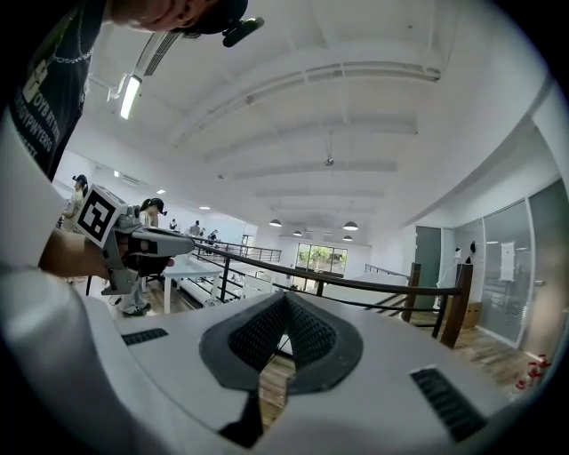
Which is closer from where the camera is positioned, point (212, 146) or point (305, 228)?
point (212, 146)

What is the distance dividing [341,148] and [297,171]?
1.597 metres

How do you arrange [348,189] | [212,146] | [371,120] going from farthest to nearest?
[348,189] → [212,146] → [371,120]

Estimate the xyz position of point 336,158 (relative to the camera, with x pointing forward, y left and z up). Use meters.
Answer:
(3.402, -1.436, 1.927)

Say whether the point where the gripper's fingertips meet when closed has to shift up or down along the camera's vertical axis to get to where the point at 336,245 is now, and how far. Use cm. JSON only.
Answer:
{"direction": "down", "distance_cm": 93.6}

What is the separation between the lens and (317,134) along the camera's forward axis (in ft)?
8.172

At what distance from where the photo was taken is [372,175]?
3.591 m

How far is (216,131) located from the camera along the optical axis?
9.391 ft

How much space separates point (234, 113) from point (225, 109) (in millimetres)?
226

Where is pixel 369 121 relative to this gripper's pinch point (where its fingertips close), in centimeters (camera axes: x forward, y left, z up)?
(184.8, -164.0, 211.3)

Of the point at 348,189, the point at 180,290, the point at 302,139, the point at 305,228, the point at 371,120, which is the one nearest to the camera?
the point at 371,120

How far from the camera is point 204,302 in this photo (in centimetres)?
176.5

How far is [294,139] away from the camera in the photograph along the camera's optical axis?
2.733m

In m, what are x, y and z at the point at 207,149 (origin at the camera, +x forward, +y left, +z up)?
(3.651, 2.512, 2.513)

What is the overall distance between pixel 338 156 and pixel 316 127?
116.3 centimetres

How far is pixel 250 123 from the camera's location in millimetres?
2571

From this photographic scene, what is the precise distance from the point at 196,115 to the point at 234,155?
1.705 m

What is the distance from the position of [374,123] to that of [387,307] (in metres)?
3.083

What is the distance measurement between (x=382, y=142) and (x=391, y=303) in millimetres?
3508

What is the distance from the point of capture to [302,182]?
5140 millimetres

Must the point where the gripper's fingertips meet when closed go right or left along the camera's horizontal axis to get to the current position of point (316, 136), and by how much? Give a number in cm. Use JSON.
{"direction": "right", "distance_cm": 69.5}

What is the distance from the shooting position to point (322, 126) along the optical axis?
2.420 meters

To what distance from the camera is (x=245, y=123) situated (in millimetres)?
2599

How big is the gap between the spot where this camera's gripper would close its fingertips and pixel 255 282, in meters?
1.590

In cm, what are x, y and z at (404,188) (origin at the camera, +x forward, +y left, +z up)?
(260.7, -291.8, 94.5)

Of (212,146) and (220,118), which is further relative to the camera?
(212,146)

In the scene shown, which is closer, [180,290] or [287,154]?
[180,290]
